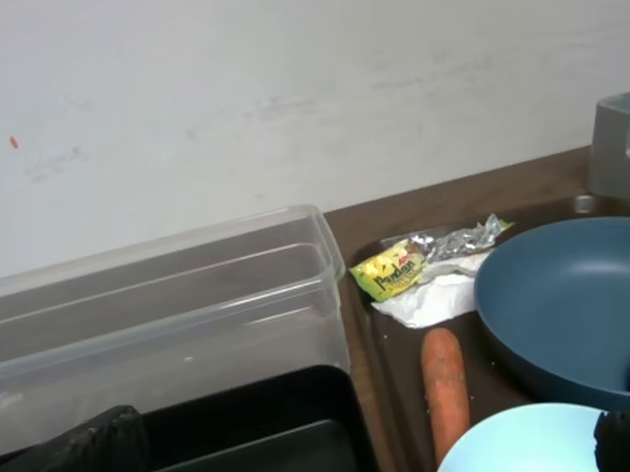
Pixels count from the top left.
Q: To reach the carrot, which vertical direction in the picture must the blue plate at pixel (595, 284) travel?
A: down
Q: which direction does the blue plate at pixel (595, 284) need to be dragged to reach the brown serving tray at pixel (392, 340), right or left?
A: left
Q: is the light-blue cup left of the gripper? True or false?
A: false
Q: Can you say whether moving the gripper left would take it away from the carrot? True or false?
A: true
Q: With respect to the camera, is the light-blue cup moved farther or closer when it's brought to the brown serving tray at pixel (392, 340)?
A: farther
